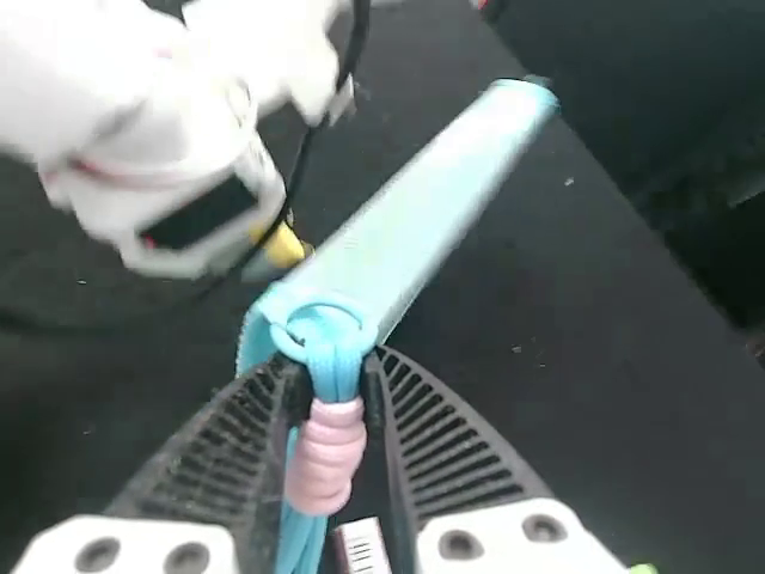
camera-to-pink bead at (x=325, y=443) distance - 4.8 inches
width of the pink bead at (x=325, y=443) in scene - 0.6 inches
